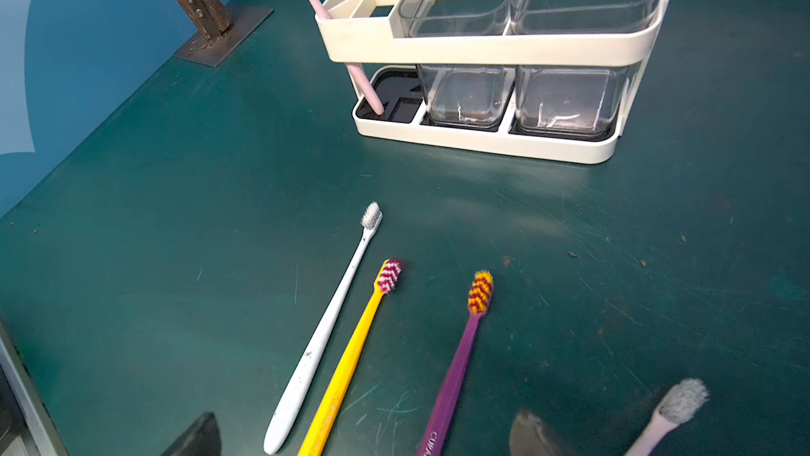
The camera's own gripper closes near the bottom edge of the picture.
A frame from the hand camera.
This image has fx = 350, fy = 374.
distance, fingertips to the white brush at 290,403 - 6 inches
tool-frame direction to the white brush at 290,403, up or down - down
